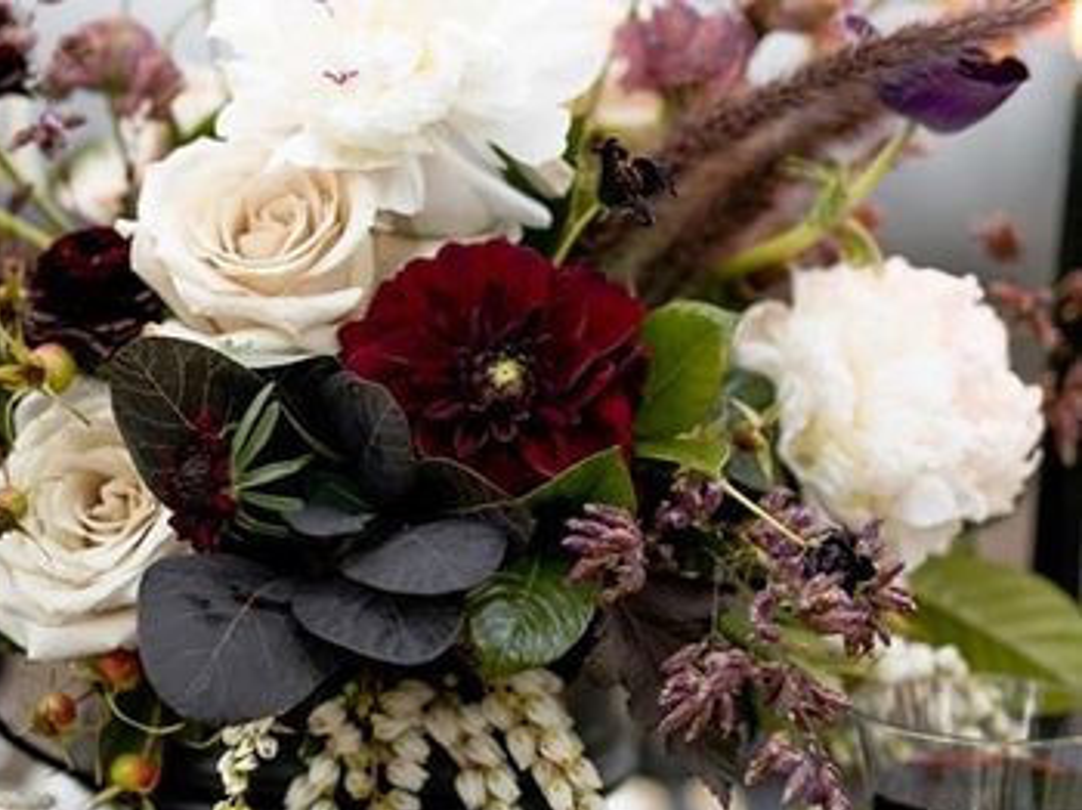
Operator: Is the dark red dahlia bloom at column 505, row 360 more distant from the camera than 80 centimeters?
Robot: yes
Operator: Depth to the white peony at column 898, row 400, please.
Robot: The camera is 122.4 centimeters from the white peony at column 898, row 400.
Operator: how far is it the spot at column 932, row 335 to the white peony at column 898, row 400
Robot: Somewhere around 3.3 centimeters.
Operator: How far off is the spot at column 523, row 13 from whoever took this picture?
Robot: 115.6 centimeters or so.
